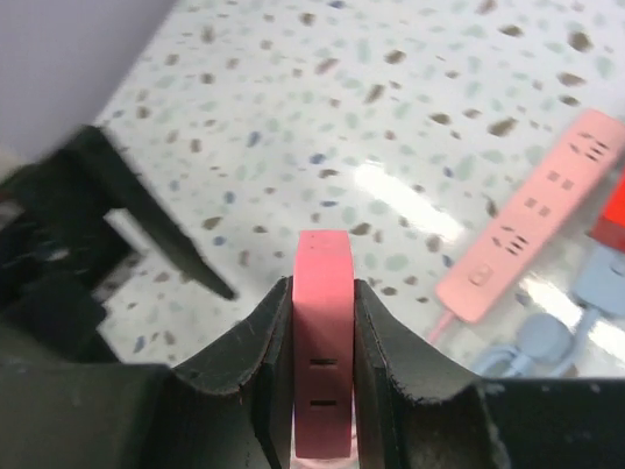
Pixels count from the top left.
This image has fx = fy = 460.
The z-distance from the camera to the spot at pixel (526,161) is 40 cm.
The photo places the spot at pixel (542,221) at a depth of 36 cm.
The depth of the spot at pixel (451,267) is 41 cm.
